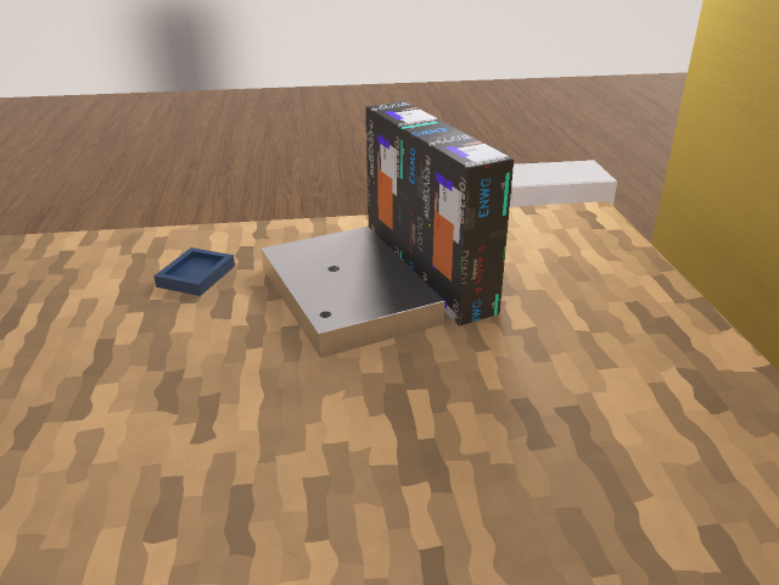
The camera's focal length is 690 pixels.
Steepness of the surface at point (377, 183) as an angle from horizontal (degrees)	90
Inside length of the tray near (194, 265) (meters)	0.063
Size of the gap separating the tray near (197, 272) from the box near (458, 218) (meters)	0.184
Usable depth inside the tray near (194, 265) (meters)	0.008
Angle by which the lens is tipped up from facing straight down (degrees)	59
